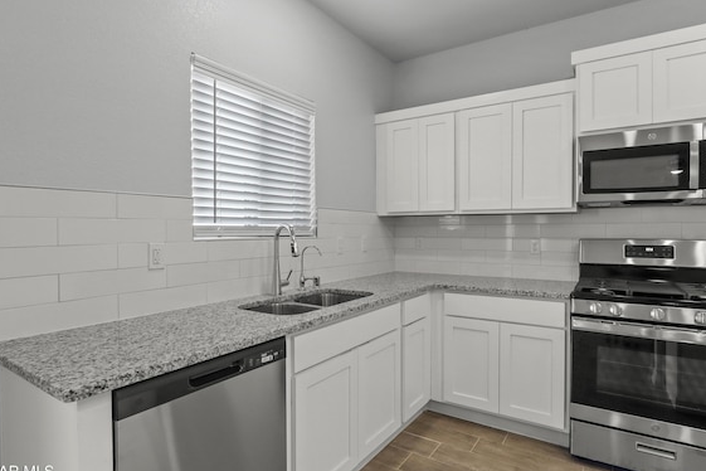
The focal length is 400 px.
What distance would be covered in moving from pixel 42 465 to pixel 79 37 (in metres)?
1.45

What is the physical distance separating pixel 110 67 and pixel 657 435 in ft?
10.1

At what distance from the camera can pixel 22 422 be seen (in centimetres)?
126

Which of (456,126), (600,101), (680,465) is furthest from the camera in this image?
(456,126)

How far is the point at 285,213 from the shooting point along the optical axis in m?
2.56

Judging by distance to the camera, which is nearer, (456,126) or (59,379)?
(59,379)

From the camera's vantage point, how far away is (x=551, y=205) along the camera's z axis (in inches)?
103

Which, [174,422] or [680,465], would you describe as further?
[680,465]

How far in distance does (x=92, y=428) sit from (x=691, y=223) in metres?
3.14

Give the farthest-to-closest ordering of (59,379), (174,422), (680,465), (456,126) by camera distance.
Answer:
1. (456,126)
2. (680,465)
3. (174,422)
4. (59,379)

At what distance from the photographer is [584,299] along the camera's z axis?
2.21 m

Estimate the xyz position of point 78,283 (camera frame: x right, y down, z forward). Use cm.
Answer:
(-102, 18, 156)

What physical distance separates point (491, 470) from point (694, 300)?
1.36 metres

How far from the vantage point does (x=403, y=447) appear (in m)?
2.42

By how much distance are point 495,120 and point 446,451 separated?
7.11ft

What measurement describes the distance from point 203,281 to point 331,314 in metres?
0.68

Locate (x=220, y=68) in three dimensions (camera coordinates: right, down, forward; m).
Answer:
(-0.67, -0.85, 2.08)

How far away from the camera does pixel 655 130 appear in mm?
2237

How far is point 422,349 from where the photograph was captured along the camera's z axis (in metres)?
2.67

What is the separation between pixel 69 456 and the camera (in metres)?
1.05

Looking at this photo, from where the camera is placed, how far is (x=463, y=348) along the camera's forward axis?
8.77ft

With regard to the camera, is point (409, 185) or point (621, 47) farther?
point (409, 185)

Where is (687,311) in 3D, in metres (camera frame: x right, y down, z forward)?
(1.65, 0.38, 1.94)
